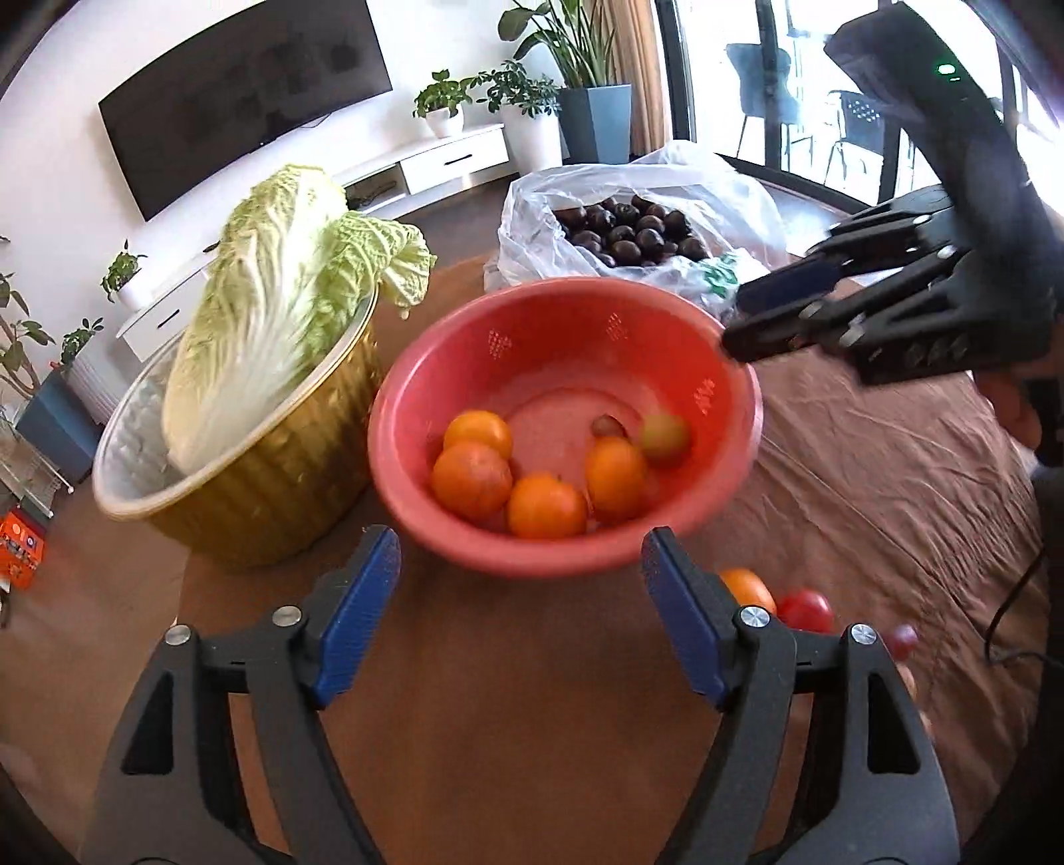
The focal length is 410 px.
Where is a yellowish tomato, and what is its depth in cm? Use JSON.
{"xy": [665, 436], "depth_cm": 19.6}
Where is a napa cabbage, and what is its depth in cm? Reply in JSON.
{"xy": [265, 313], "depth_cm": 17.8}
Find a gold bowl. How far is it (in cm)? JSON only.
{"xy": [265, 480], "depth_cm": 17.2}
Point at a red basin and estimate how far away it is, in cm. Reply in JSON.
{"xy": [725, 373], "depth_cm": 18.3}
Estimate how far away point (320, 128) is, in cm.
139.8
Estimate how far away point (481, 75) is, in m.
1.44
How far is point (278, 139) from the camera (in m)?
1.32
